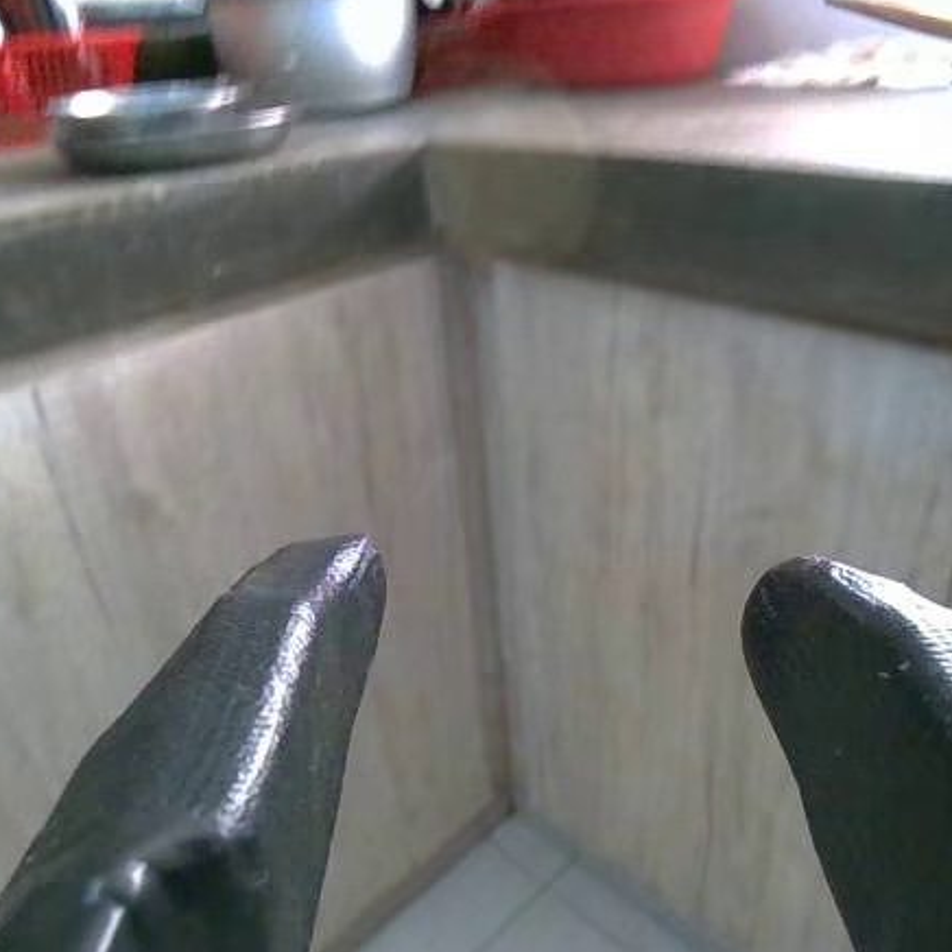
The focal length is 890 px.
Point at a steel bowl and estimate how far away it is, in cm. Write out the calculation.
Position in the image: (322, 44)
Endpoints: (215, 43), (415, 43)
Apparent size = 415 - 215 = 200 px
Actual size ≈ 20.1 cm
Distance from the camera = focal length × actual size / apparent size = 890 × 20.1 / 200 = 89.4 cm
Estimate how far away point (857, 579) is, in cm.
9.0
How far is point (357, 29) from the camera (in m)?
0.862
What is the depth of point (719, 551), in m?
0.691
